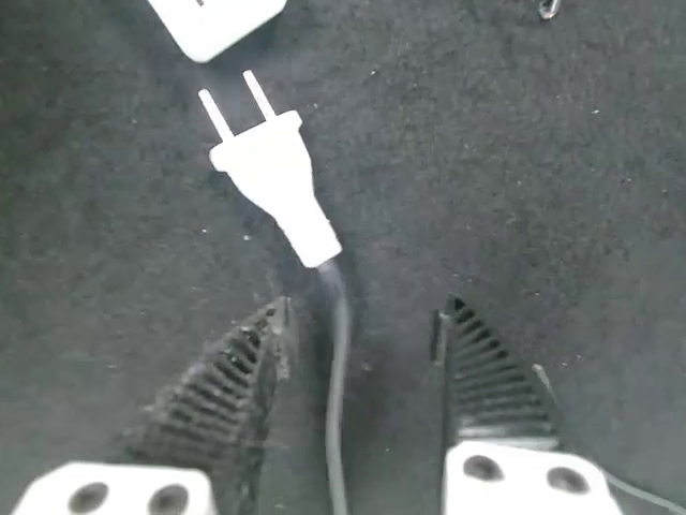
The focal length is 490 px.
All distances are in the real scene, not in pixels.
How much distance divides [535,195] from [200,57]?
0.109 m

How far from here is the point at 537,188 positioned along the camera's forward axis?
0.158 metres

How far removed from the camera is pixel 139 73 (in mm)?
125

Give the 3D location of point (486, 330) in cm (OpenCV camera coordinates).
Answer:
(3.3, 1.8, 10.9)

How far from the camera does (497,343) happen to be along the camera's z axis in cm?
10.5

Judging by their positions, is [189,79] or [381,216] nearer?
[189,79]

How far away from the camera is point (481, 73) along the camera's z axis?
0.145 meters

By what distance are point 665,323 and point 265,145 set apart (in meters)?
0.162

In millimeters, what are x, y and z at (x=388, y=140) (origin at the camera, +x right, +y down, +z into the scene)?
(15, -33, 143)

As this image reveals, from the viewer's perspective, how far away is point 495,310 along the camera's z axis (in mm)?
165

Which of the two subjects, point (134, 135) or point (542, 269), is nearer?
point (134, 135)

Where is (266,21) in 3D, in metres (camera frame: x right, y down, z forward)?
(-0.019, -0.061, 0.129)

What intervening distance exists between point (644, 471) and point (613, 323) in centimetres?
7.1

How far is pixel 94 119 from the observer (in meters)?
0.125

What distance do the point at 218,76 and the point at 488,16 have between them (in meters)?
0.079

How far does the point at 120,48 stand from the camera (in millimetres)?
123

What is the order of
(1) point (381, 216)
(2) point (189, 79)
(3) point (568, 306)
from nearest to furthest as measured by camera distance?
(2) point (189, 79)
(1) point (381, 216)
(3) point (568, 306)

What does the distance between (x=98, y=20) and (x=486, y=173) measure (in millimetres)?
115

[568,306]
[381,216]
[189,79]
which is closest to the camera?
[189,79]

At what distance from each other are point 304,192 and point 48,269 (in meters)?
0.072

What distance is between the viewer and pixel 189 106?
13.0 centimetres

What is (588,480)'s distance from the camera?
0.073 meters

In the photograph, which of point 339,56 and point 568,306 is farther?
point 568,306
